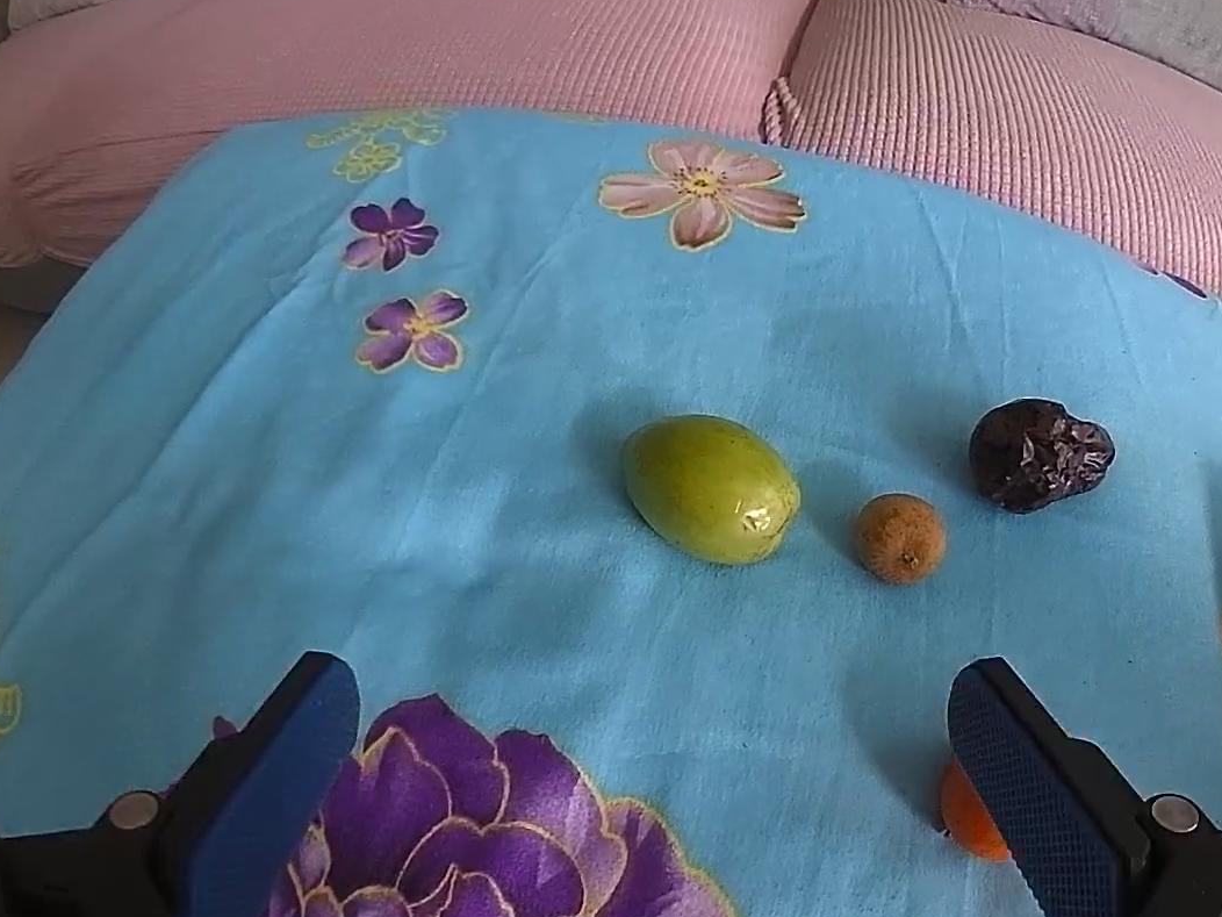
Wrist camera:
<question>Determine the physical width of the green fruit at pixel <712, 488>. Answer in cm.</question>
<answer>5.0 centimeters</answer>
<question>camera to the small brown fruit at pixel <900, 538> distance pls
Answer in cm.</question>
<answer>18.6 centimeters</answer>
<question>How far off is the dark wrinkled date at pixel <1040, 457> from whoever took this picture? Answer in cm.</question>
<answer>19.0 centimeters</answer>
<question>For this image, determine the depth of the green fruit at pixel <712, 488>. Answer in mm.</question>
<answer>184 millimeters</answer>
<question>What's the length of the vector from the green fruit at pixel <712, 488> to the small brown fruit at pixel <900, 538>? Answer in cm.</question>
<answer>5.4 centimeters</answer>
